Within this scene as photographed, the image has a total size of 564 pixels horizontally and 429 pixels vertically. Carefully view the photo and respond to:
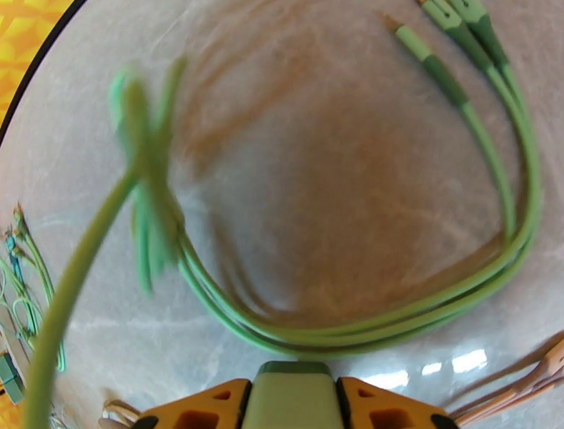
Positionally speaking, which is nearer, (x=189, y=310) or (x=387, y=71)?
(x=387, y=71)

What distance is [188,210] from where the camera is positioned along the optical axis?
12.0cm

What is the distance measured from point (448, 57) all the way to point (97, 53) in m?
0.183

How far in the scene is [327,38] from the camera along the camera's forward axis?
0.299ft

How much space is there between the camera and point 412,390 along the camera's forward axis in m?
0.097

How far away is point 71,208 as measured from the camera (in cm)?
15.7

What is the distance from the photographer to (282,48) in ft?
0.319

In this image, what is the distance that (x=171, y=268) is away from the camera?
5.06 inches

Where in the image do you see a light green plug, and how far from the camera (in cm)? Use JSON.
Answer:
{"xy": [294, 400], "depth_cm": 7.4}

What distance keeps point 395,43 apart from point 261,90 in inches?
2.00

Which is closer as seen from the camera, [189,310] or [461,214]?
[461,214]

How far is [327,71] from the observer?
9.3 cm

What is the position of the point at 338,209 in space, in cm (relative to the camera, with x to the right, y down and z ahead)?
(1.9, -0.2, 9.9)

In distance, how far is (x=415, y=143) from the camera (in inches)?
3.42

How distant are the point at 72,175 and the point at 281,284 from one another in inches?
5.82

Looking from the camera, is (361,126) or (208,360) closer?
(361,126)

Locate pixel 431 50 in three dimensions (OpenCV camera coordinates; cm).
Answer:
(4.9, -5.6, 7.9)

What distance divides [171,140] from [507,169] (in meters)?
0.129
